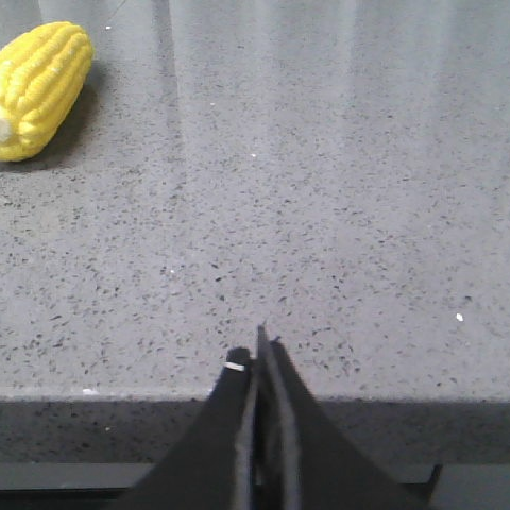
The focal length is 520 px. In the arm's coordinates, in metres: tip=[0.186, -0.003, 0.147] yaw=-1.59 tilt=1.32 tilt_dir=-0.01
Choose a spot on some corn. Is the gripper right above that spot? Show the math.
Corn: pixel (24, 90)
Where the gripper would land: (268, 495)
Gap right in the image ≈ -0.118 m
Gap up in the image ≈ 0.186 m
Image right, in the arm's axes = (cos(yaw), sin(yaw)) = (cos(-1.59), sin(-1.59)) = (-0.019, -1.000)
Image up, in the arm's axes = (-sin(yaw), cos(yaw)) = (1.000, -0.019)
Move = gap right × image right + gap up × image up = -0.118 × (-0.019, -1.000) + 0.186 × (1.000, -0.019) = (0.188, 0.114) m
Target = tip + move = (0.186, -0.003) + (0.188, 0.114) = (0.374, 0.111) m
Length of the move = √(0.188² + 0.114²) = 0.220 m
Lined up (within 0.02 m)? 0.220 ≥ 0.02, so no
